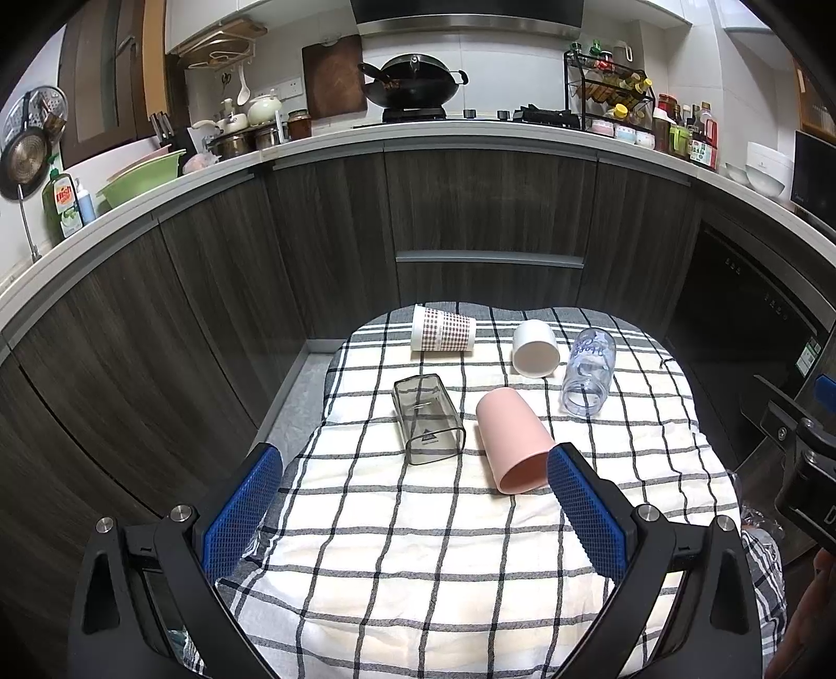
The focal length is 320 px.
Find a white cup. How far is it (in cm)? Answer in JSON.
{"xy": [535, 349], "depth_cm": 41.7}
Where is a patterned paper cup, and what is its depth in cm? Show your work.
Location: (443, 329)
Endpoints: (411, 328), (474, 334)
Span in pixels = √((474 - 411)² + (334 - 328)²) = 63 px
Actual span ≈ 9.4 cm
Distance from the camera = focal length × actual span / span in pixels = 320 × 9.4 / 63 = 47.7 cm
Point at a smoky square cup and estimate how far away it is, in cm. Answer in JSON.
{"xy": [429, 421], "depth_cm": 33.6}
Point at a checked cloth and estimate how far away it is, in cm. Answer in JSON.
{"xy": [418, 548], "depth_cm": 27.6}
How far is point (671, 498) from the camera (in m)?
0.264
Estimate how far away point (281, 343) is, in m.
1.020
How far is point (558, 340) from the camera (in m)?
0.505
